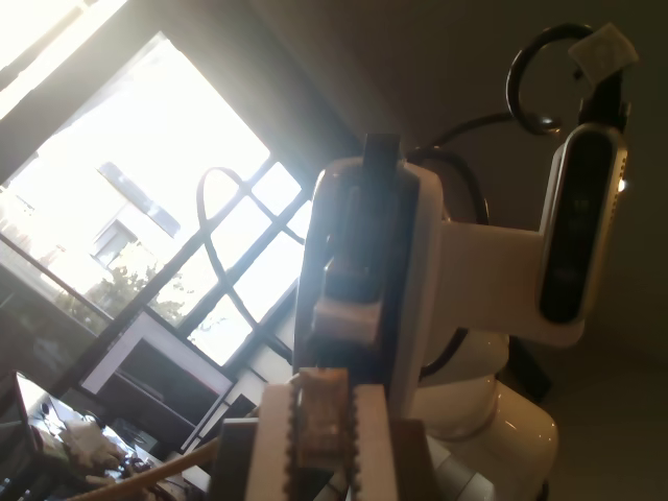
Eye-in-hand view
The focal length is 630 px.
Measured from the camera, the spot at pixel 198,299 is 125.4 in away.
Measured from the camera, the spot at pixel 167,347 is 81.9 in away.
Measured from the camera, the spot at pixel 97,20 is 100.7 in away.
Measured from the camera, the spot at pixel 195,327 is 124.7 in away.
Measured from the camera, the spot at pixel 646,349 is 121.6 in away.
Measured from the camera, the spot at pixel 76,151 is 108.9 in away.
